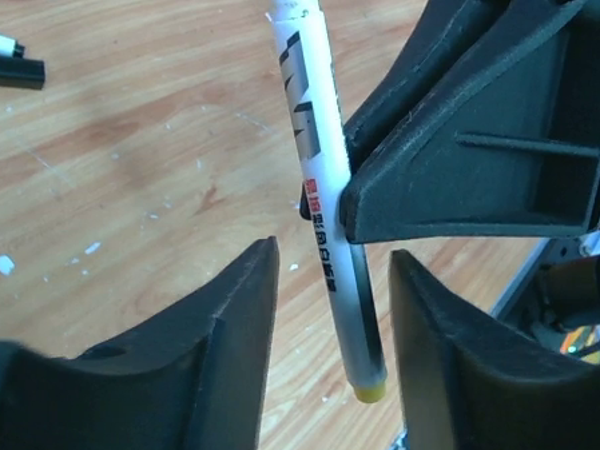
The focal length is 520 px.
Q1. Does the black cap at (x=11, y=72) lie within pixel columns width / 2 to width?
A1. no

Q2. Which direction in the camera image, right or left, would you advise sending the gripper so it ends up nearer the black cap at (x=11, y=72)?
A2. left

